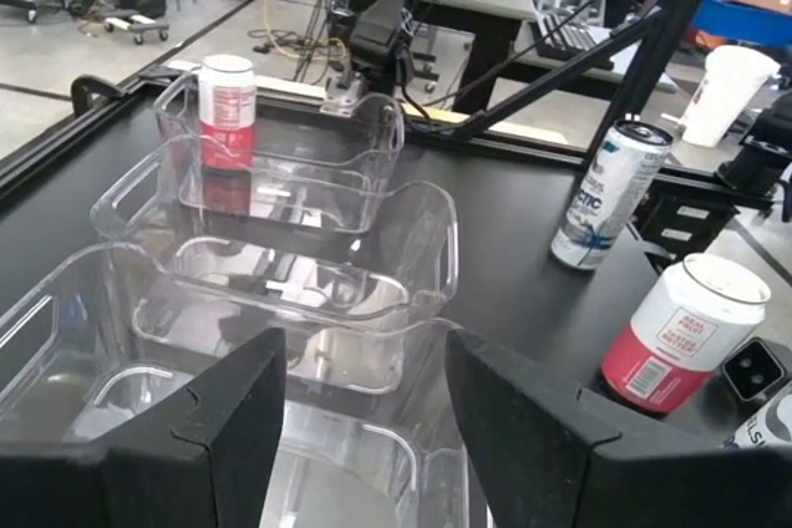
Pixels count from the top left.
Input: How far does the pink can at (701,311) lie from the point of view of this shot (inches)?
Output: 12.7
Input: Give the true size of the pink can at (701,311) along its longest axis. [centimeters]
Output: 12.6
